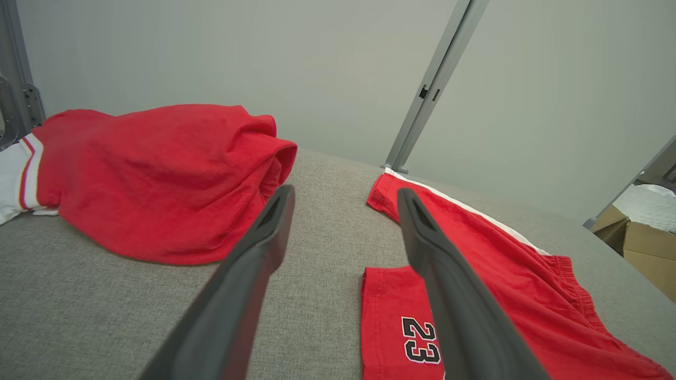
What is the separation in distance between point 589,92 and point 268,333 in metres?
0.951

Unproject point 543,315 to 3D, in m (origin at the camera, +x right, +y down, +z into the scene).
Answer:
(0.207, 0.134, 0.248)

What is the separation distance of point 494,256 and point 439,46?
1.670ft

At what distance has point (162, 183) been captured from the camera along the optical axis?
0.704ft

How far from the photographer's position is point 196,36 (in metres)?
0.497

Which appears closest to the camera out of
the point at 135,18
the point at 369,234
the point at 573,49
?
the point at 369,234

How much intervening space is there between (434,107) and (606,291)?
0.516m

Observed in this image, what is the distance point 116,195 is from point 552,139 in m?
0.995

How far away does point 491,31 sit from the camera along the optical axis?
58.6 cm

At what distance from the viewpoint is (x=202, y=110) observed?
0.224 metres

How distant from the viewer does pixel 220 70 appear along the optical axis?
54.6cm

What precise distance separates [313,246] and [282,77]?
0.459 metres

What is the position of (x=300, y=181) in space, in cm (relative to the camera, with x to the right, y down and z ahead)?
(-4.8, -0.1, 33.4)

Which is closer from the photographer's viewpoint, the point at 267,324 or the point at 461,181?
the point at 267,324

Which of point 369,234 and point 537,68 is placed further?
point 537,68

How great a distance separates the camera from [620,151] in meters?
0.768

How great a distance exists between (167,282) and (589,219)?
4.248 ft

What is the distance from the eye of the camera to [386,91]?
2.165 ft

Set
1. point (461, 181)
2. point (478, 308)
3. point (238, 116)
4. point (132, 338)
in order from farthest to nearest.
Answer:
point (461, 181) > point (238, 116) > point (132, 338) > point (478, 308)

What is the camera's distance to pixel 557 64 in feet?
2.053

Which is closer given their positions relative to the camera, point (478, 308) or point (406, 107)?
point (478, 308)

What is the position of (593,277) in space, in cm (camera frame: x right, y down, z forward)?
(39.0, 14.4, 36.9)

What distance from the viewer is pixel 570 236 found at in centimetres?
46.5
